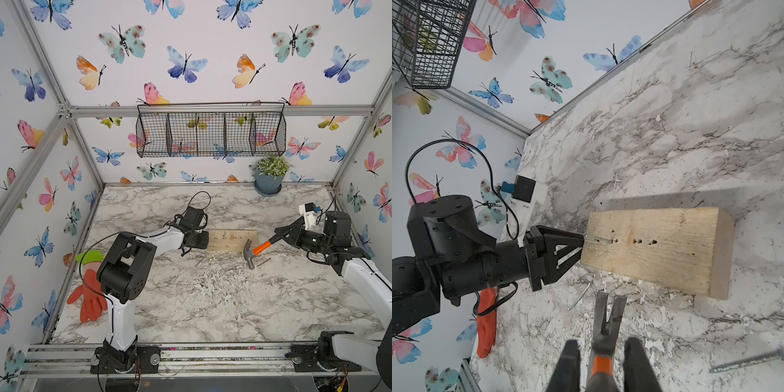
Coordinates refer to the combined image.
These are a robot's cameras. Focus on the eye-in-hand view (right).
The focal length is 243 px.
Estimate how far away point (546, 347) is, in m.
0.448
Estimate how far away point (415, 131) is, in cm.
70.8
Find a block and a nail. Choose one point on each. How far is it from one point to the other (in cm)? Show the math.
Block: pixel (659, 251), depth ~ 25.8 cm
Nail: pixel (599, 239), depth ~ 33.9 cm
Offset in the image plane ~ 6.2 cm
Depth offset = 33.9 - 25.8 = 8.1 cm
Total distance = sqrt(offset in the image plane**2 + depth offset**2) = sqrt(6.2**2 + 8.1**2) = 10.2 cm
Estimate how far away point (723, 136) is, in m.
0.287
